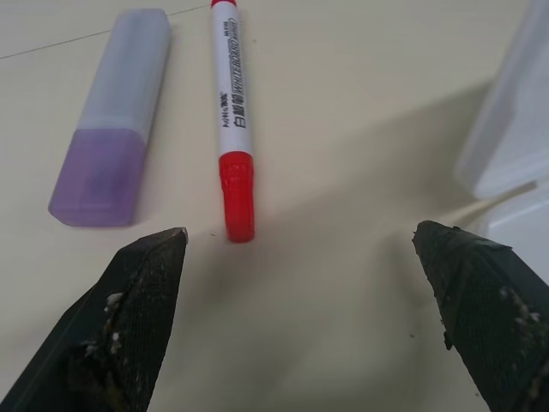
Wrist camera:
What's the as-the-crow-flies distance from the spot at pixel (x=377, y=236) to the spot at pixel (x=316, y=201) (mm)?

I get 24 mm.

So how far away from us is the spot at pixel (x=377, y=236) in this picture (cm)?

It's 11.4 cm away.

